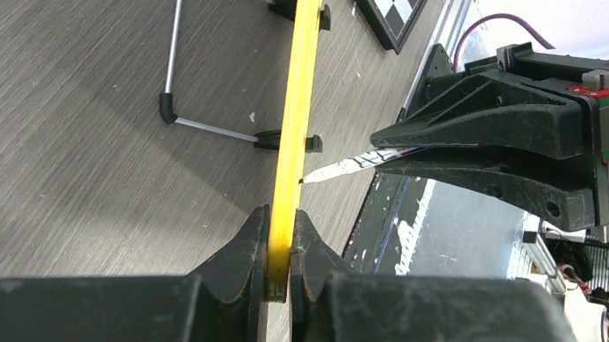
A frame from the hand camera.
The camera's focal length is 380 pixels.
How far left/right must the TCP travel to sit in line with the white marker at [379, 155]? Write numbers in words. -> right: seven centimetres
Given the gripper's current pointing direction, how far ahead of the fingertips is the white marker at [379, 155]? Write numbers in words. -> eight centimetres
How far from the tips of my gripper is the board at [289, 174]? Write numbers in words. -> four centimetres
